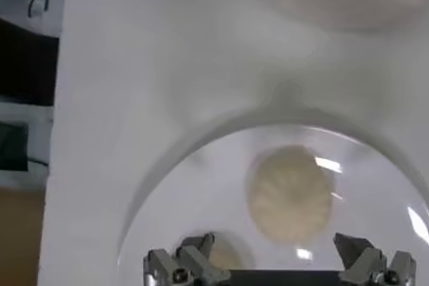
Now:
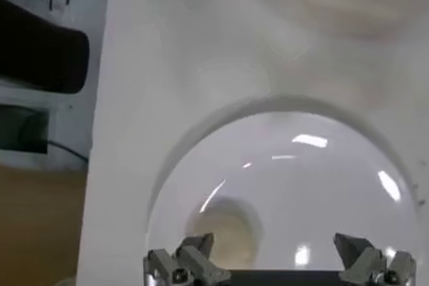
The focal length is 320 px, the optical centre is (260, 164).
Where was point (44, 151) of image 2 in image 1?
[24, 169]
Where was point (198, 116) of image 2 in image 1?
[178, 133]
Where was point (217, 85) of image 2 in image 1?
[201, 95]
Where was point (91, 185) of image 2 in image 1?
[52, 221]
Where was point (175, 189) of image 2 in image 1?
[153, 223]
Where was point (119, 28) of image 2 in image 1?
[82, 32]
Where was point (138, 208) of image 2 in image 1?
[110, 246]
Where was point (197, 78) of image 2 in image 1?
[176, 88]
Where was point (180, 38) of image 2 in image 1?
[155, 41]
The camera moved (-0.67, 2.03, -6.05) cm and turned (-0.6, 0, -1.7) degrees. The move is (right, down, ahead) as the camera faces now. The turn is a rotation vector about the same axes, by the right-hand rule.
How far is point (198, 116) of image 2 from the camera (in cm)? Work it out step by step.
In image 1: (178, 133)
Lens distortion: small
Without the rotation = (178, 133) rotated by (0.6, 0, 1.7) degrees = (179, 127)
Disparity in x = 179 - 198 = -19 px
Pixels from centre = 179 - 260 = -81 px
Depth = (focal length * move right - pixels from centre * move ahead) / disparity = (320 * (-0.67) - (-81) * (-6.05)) / (-19) = (-214.4 - 490.05) / (-19) = -704.45 / (-19) = 37.1 cm
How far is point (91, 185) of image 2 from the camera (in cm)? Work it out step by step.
In image 1: (52, 221)
Lens distortion: small
Without the rotation = (52, 221) rotated by (0.6, 0, 1.7) degrees = (51, 211)
Disparity in x = 51 - 91 = -40 px
Pixels from centre = 51 - 260 = -209 px
Depth = (focal length * move right - pixels from centre * move ahead) / disparity = (320 * (-0.67) - (-209) * (-6.05)) / (-40) = (-214.4 - 1264.45) / (-40) = -1478.85 / (-40) = 37.0 cm
